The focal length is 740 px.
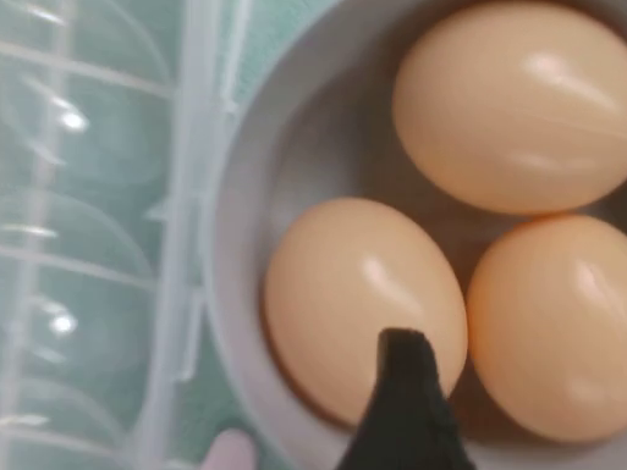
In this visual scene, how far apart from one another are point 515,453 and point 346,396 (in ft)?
0.153

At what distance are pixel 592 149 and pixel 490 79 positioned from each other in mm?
24

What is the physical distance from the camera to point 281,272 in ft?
0.516

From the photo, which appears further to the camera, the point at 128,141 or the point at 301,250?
the point at 128,141

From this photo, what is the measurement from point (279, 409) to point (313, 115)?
0.212 feet

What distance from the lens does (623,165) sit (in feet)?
0.488

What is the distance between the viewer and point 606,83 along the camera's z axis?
14.3 centimetres

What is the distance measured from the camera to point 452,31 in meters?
0.147

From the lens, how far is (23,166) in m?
0.193

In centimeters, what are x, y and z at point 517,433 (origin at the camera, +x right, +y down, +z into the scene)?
(4.9, 4.8, 17.8)

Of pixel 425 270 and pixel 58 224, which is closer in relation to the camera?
pixel 425 270

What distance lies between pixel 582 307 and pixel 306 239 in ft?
0.187

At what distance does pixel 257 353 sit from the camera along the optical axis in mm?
160

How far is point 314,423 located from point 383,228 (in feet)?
0.154

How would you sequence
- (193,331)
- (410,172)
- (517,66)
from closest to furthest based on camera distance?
(517,66)
(410,172)
(193,331)

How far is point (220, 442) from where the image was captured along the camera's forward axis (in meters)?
0.209

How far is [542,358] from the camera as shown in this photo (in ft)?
0.494

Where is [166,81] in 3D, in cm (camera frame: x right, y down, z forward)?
(-3.7, -3.9, 18.8)

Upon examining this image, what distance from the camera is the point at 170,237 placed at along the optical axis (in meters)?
0.196

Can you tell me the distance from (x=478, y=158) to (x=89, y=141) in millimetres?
100

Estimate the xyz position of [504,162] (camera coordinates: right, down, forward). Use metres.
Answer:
(0.038, -0.014, 0.148)

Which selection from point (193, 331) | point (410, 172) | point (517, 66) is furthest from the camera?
point (193, 331)
